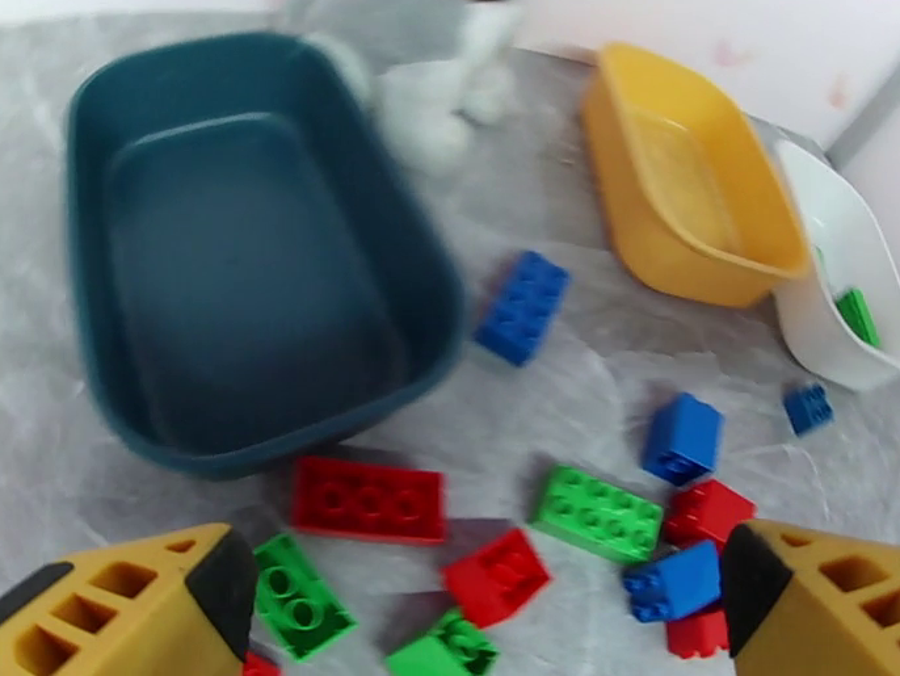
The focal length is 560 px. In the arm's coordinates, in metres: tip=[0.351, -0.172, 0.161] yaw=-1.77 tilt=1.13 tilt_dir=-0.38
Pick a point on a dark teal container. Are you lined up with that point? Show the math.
Dark teal container: pixel (268, 286)
Going straight down, the gripper lands at: (368, 596)
Error right in the image ≈ -0.067 m
Error up in the image ≈ 0.147 m
Image right, in the arm's axes = (cos(yaw), sin(yaw)) = (cos(-1.77), sin(-1.77)) = (-0.198, -0.980)
Image up, in the arm's axes = (-sin(yaw), cos(yaw)) = (0.980, -0.198)
Move = error right · image right + error up · image up = -0.067 · (-0.198, -0.980) + 0.147 · (0.980, -0.198) = (0.157, 0.037) m
Target = tip + move = (0.351, -0.172) + (0.157, 0.037) = (0.508, -0.135) m
Distance to move = √(0.157² + 0.037²) = 0.161 m
Lined up (within 0.02 m)? 0.161 ≥ 0.02, so no
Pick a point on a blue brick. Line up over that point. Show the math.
Blue brick: pixel (518, 319)
Going straight down, the gripper lands at: (368, 596)
Error right in the image ≈ 0.066 m
Error up in the image ≈ 0.147 m
Image right, in the arm's axes = (cos(yaw), sin(yaw)) = (cos(-1.77), sin(-1.77)) = (-0.198, -0.980)
Image up, in the arm's axes = (-sin(yaw), cos(yaw)) = (0.980, -0.198)
Move = error right · image right + error up · image up = 0.066 · (-0.198, -0.980) + 0.147 · (0.980, -0.198) = (0.131, -0.094) m
Target = tip + move = (0.351, -0.172) + (0.131, -0.094) = (0.482, -0.266) m
Distance to move = √(0.131² + (-0.094)²) = 0.161 m
Already lined up (within 0.02 m)? 0.161 ≥ 0.02, so no
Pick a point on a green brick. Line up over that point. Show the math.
Green brick: pixel (584, 511)
Going straight down, the gripper lands at: (368, 596)
Error right in the image ≈ 0.097 m
Error up in the image ≈ 0.044 m
Image right, in the arm's axes = (cos(yaw), sin(yaw)) = (cos(-1.77), sin(-1.77)) = (-0.198, -0.980)
Image up, in the arm's axes = (-sin(yaw), cos(yaw)) = (0.980, -0.198)
Move = error right · image right + error up · image up = 0.097 · (-0.198, -0.980) + 0.044 · (0.980, -0.198) = (0.024, -0.104) m
Target = tip + move = (0.351, -0.172) + (0.024, -0.104) = (0.375, -0.276) m
Distance to move = √(0.024² + (-0.104)²) = 0.107 m
Already lined up (within 0.02 m)? 0.107 ≥ 0.02, so no
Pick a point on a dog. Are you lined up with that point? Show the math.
Dog: pixel (416, 34)
Going straight down, the gripper lands at: (368, 596)
Error right in the image ≈ -0.023 m, ignoring height (the point only appears right of the landing spot because of the viewpoint)
Error up in the image ≈ 0.274 m
Image right, in the arm's axes = (cos(yaw), sin(yaw)) = (cos(-1.77), sin(-1.77)) = (-0.198, -0.980)
Image up, in the arm's axes = (-sin(yaw), cos(yaw)) = (0.980, -0.198)
Move = error right · image right + error up · image up = -0.023 · (-0.198, -0.980) + 0.274 · (0.980, -0.198) = (0.273, -0.032) m
Target = tip + move = (0.351, -0.172) + (0.273, -0.032) = (0.624, -0.204) m
Distance to move = √(0.273² + (-0.032)²) = 0.275 m
Lined up (within 0.02 m)? 0.275 ≥ 0.02, so no
